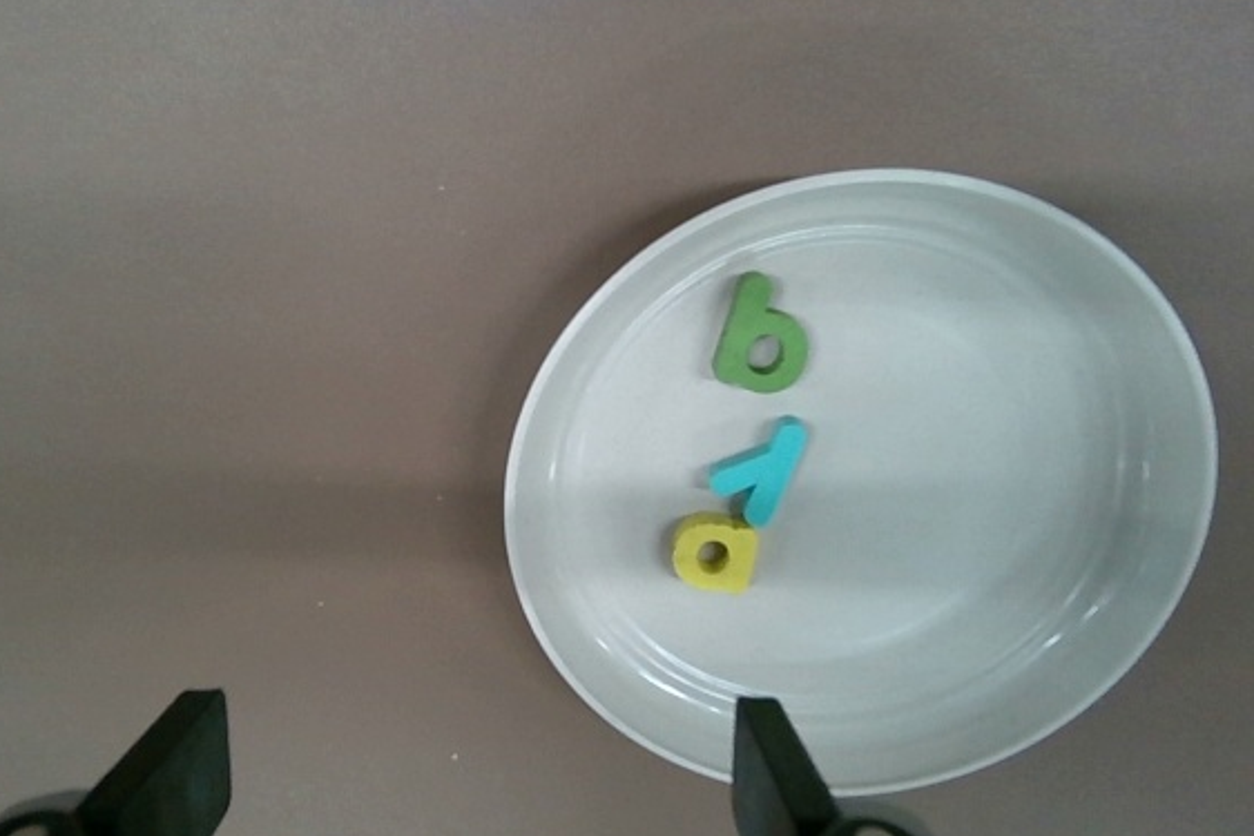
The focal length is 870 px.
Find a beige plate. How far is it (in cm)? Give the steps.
Location: (1031, 603)
Edge pixels: (516, 434), (1208, 526)
Size in the image = sqrt((1208 - 516)^2 + (526 - 434)^2) = 698 px
Physical size ≈ 19.5 cm
Distance from the camera = focal length * physical size / size in the image = 870 * 19.5 / 698 = 24.3 cm
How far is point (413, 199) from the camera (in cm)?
25.2
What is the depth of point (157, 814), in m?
0.12
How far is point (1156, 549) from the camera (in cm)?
24.7
